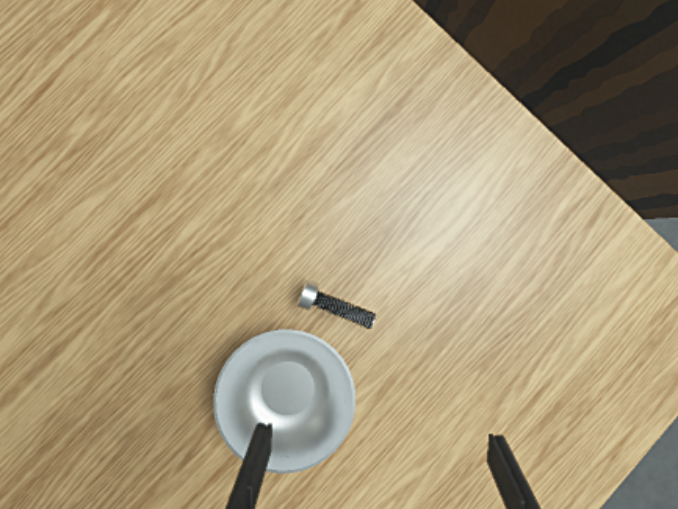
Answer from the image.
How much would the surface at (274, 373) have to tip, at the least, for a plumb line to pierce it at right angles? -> 0°.
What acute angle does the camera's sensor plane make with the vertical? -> 87°.
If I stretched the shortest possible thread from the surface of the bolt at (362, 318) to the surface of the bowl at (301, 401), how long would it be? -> 1.0 inches.
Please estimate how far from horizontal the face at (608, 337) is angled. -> 0°.
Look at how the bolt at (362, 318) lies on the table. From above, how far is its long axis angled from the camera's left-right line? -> 23°.
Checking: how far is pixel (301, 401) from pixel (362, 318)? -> 4.5 inches.
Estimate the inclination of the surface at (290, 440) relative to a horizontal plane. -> 45°.
